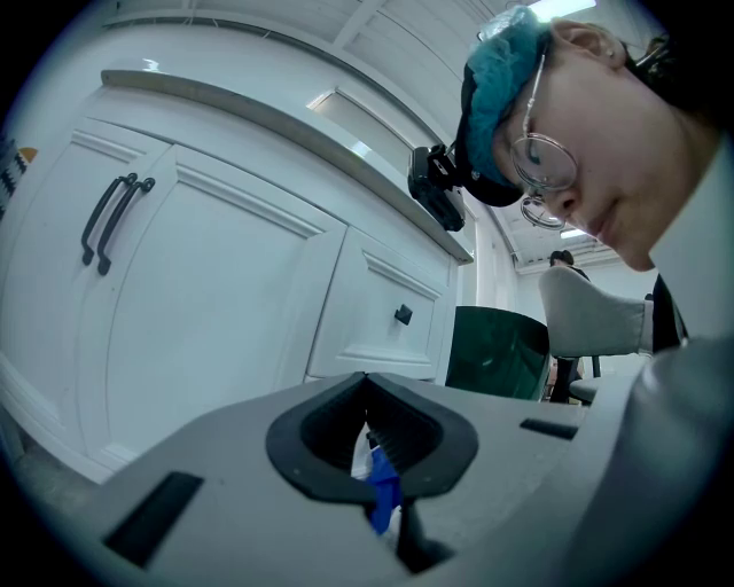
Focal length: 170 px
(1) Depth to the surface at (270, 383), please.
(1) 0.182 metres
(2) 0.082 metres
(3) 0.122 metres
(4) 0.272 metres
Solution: 1
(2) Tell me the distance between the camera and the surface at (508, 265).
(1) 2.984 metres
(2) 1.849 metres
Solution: 1
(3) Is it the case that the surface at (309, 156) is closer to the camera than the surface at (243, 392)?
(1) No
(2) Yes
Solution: 1
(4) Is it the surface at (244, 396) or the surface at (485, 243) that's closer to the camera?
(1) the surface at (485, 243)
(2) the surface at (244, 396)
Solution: 2
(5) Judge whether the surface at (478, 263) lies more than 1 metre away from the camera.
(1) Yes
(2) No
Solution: 1
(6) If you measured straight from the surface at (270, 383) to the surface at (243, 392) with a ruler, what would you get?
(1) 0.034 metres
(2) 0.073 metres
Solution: 1
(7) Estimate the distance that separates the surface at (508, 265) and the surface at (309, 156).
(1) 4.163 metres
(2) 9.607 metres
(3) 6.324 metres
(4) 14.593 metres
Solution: 1
